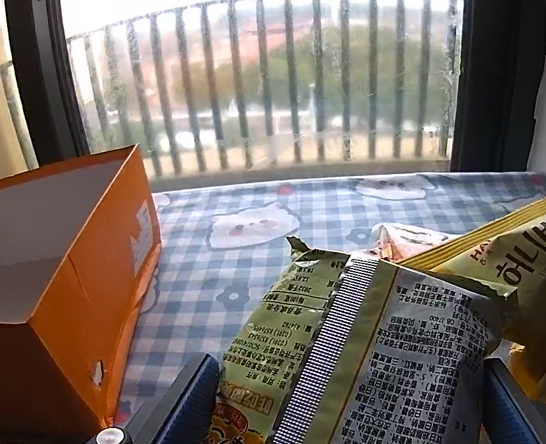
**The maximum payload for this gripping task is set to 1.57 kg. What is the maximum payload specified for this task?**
The maximum payload is specified as 1.57 kg.

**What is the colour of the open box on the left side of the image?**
Orange

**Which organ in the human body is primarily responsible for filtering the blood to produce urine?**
The kidneys filter the blood to produce urine.

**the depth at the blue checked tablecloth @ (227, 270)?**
14.7 inches

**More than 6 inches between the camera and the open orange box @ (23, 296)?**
yep

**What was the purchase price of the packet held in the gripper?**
Cannot be determined from the photo

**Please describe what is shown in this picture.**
A gripper holds a printed snack packet above a surface covered with a checked cloth, with an open box on the left, other packets on the right, and a window with vertical railings behind.

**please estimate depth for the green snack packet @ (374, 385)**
3.7 inches

